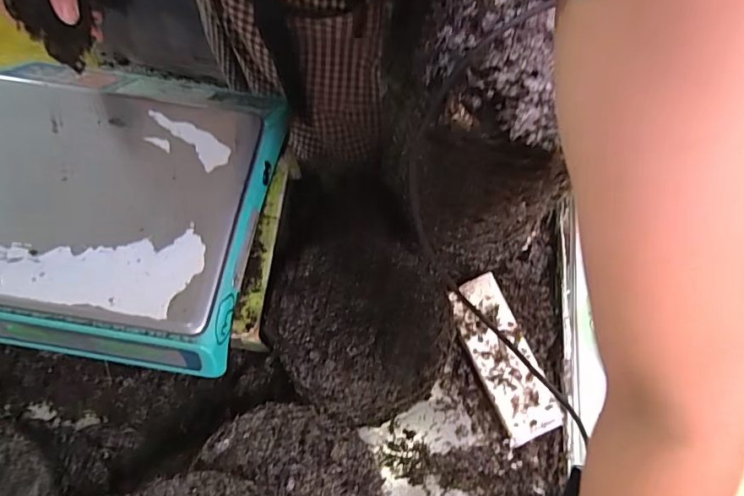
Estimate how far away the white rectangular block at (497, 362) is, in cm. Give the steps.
Edge pixels: (464, 283), (540, 437)
Physical span ≈ 21.4 cm
Apparent span = sqrt((540 - 464)^2 + (437 - 283)^2) = 172 px
Focal length ≈ 470 px
Distance from the camera = focal length * physical span / apparent span = 470 * 21.4 / 172 = 58.5 cm
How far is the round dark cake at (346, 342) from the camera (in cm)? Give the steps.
Edge pixels: (366, 233), (366, 426)
Physical span ≈ 21.2 cm
Apparent span = 426 - 233 = 193 px
Distance from the camera = focal length * physical span / apparent span = 470 * 21.2 / 193 = 51.6 cm
